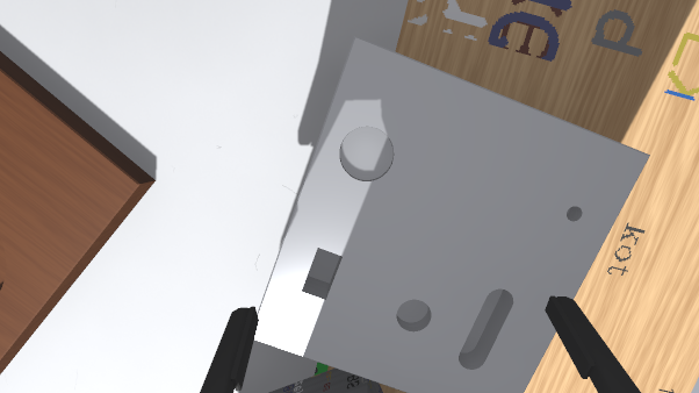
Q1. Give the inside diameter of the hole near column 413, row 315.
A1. roughly 0.4 inches

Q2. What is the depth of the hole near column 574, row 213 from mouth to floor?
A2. roughly 0.3 inches

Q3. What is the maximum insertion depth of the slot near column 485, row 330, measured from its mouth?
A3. roughly 0.4 inches

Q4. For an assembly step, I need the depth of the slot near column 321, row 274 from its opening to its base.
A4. roughly 0.5 inches

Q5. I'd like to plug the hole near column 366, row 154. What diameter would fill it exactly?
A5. roughly 0.6 inches

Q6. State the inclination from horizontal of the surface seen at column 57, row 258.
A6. roughly 0 degrees

